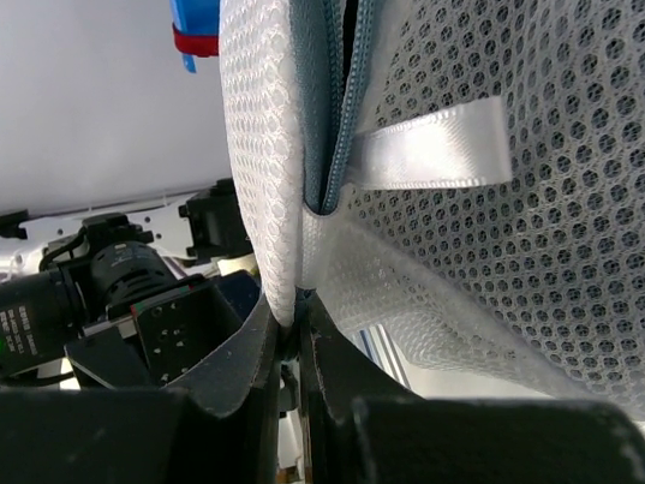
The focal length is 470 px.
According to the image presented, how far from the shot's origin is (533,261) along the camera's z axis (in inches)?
6.34

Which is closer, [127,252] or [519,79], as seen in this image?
[519,79]

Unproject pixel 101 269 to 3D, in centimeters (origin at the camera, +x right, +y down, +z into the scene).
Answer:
(-14.0, 1.7, 29.2)

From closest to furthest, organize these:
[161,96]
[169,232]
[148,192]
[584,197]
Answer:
[584,197] → [169,232] → [161,96] → [148,192]

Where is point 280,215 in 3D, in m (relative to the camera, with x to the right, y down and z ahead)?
(-0.010, -0.006, 0.111)

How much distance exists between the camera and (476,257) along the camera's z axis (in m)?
0.173

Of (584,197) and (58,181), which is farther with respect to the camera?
(58,181)

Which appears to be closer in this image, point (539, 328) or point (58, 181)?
point (539, 328)

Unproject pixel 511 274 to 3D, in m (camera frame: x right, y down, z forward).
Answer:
(0.065, 0.011, 0.166)

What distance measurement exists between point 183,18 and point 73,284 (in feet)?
0.743

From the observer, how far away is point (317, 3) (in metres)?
0.101

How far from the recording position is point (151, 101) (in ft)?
2.449

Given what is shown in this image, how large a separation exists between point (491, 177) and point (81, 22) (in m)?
0.710

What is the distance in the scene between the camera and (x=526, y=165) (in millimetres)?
152

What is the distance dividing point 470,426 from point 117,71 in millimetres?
780

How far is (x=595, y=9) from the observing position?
4.96 inches

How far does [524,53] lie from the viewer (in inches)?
5.71

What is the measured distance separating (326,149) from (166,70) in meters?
0.692

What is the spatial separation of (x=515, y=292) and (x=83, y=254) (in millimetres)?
287

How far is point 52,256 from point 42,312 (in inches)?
3.72

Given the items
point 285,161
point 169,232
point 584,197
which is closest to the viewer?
point 285,161

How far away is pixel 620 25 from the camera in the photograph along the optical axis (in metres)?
0.124

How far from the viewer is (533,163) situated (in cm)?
15.0
